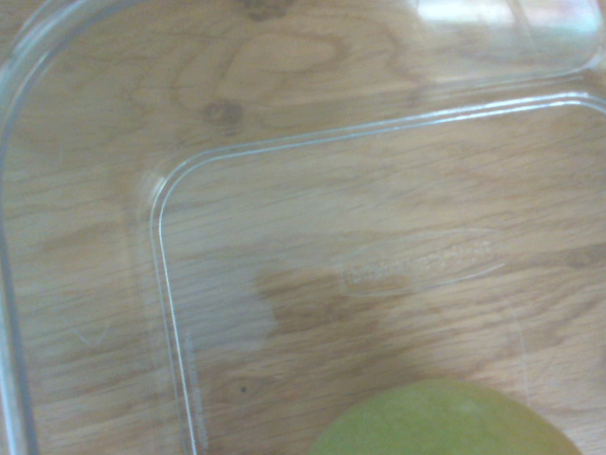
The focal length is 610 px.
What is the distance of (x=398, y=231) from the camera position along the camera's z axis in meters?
0.198

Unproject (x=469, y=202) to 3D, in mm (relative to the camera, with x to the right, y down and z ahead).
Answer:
(54, -8, 201)

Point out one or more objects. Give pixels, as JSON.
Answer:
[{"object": "apple", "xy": [450, 433]}]

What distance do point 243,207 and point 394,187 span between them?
49mm

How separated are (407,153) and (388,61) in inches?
1.29

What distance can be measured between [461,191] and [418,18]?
2.41 inches

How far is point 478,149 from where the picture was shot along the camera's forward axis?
0.203 metres

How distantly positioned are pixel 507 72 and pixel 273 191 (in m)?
0.090

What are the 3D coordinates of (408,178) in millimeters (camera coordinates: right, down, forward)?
(34, -16, 200)

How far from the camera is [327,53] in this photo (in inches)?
8.12

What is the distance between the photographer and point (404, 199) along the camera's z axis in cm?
19.9

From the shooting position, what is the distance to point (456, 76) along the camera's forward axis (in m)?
0.208

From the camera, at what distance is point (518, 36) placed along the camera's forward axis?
212 mm

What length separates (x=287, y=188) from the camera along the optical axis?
19.7 cm

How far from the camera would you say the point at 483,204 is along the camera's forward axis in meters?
0.201
